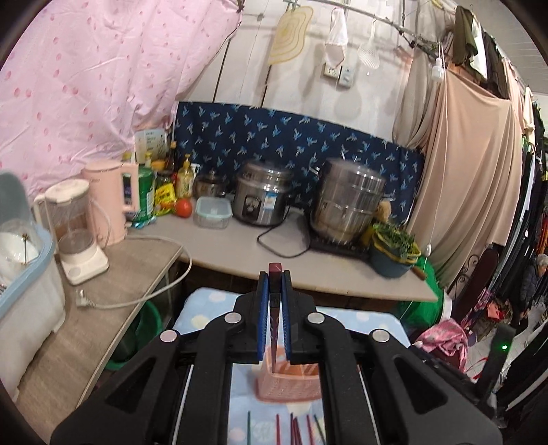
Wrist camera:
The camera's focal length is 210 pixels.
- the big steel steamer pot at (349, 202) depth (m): 0.762
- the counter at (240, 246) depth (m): 0.760
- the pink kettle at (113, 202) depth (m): 0.486
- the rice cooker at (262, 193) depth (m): 0.849
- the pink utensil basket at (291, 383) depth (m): 0.268
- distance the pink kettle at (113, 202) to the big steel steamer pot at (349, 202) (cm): 80.9
